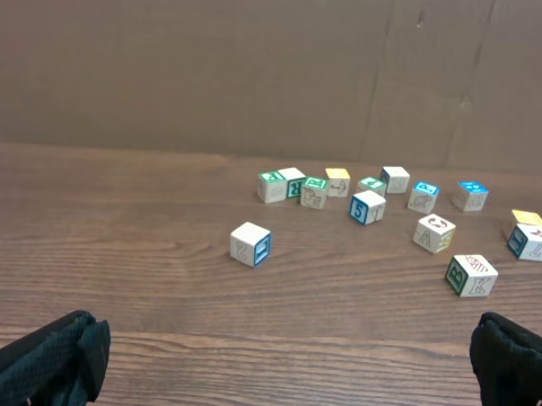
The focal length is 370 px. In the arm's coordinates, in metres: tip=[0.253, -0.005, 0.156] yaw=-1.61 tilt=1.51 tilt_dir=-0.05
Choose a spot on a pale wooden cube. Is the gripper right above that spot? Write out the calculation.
Pale wooden cube: at (472, 274)
Going straight down, the gripper lands: below the image
Offset right in the image ≈ 0.196 m
Offset up in the image ≈ 0.199 m
Image right, in the arm's axes = (cos(yaw), sin(yaw)) = (cos(-1.61), sin(-1.61)) = (-0.039, -0.999)
Image up, in the arm's axes = (-sin(yaw), cos(yaw)) = (0.999, -0.039)
Move = offset right × image right + offset up × image up = 0.196 × (-0.039, -0.999) + 0.199 × (0.999, -0.039) = (0.191, -0.204) m
Goal = tip + move = (0.253, -0.005) + (0.191, -0.204) = (0.444, -0.209) m
Distance to move = √(0.191² + (-0.204)²) = 0.279 m
Lined up (within 0.02 m)? 0.279 ≥ 0.02, so no
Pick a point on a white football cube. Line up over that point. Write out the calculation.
White football cube: at (532, 243)
Going straight down, the gripper lands: below the image
Offset right in the image ≈ 0.296 m
Offset up in the image ≈ 0.263 m
Image right, in the arm's axes = (cos(yaw), sin(yaw)) = (cos(-1.61), sin(-1.61)) = (-0.039, -0.999)
Image up, in the arm's axes = (-sin(yaw), cos(yaw)) = (0.999, -0.039)
Move = offset right × image right + offset up × image up = 0.296 × (-0.039, -0.999) + 0.263 × (0.999, -0.039) = (0.251, -0.306) m
Goal = tip + move = (0.253, -0.005) + (0.251, -0.306) = (0.504, -0.311) m
Distance to move = √(0.251² + (-0.306)²) = 0.396 m
Lined up before the move (within 0.02 m)? 0.396 ≥ 0.02, so no
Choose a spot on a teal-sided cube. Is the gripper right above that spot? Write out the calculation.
Teal-sided cube: at (294, 176)
Going straight down, the gripper lands: below the image
Offset right in the image ≈ 0.035 m
Offset up in the image ≈ 0.377 m
Image right, in the arm's axes = (cos(yaw), sin(yaw)) = (cos(-1.61), sin(-1.61)) = (-0.039, -0.999)
Image up, in the arm's axes = (-sin(yaw), cos(yaw)) = (0.999, -0.039)
Move = offset right × image right + offset up × image up = 0.035 × (-0.039, -0.999) + 0.377 × (0.999, -0.039) = (0.375, -0.050) m
Goal = tip + move = (0.253, -0.005) + (0.375, -0.050) = (0.628, -0.055) m
Distance to move = √(0.375² + (-0.050)²) = 0.378 m
Lined up (within 0.02 m)? 0.378 ≥ 0.02, so no
